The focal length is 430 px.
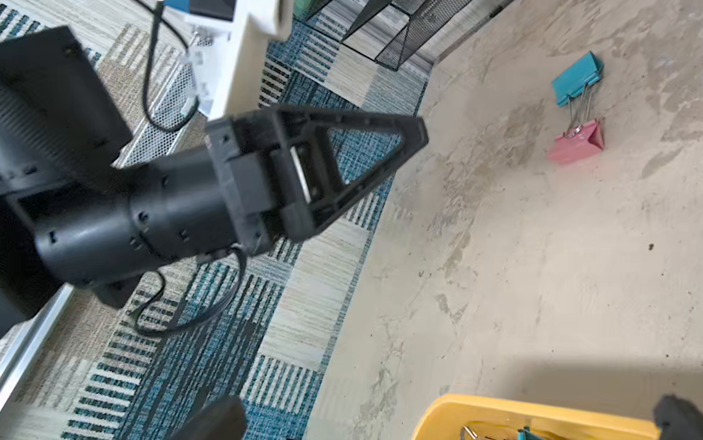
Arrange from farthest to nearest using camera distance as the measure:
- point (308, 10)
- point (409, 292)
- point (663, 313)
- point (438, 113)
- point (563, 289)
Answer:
point (438, 113)
point (308, 10)
point (409, 292)
point (563, 289)
point (663, 313)

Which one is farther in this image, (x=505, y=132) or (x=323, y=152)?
(x=505, y=132)

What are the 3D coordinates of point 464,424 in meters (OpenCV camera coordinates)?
(0.087, 0.142, 0.324)

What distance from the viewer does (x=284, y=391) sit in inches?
32.67

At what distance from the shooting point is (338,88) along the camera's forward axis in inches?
34.94

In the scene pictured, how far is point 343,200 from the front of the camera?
24.2cm

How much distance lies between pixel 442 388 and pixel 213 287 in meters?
0.490

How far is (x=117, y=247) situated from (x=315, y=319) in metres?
0.602

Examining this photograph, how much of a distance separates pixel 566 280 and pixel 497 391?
4.19 inches

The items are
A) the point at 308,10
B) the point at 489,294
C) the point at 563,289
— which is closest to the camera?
the point at 563,289

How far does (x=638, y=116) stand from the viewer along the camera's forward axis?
0.303 metres

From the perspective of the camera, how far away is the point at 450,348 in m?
0.445

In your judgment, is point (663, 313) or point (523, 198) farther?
point (523, 198)

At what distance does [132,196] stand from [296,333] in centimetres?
60.9

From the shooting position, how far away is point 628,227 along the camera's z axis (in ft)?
0.918

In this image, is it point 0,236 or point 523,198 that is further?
point 523,198

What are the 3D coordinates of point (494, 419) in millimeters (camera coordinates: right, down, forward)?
(103, 131, 302)

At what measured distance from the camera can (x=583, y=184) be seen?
13.33 inches

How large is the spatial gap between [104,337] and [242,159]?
63.8 centimetres

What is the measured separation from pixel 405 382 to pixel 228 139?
0.367m

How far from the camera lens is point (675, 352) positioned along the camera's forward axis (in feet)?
0.728

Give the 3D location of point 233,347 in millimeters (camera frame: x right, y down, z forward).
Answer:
(-186, 196, 812)

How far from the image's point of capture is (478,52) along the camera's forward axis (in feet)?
2.258
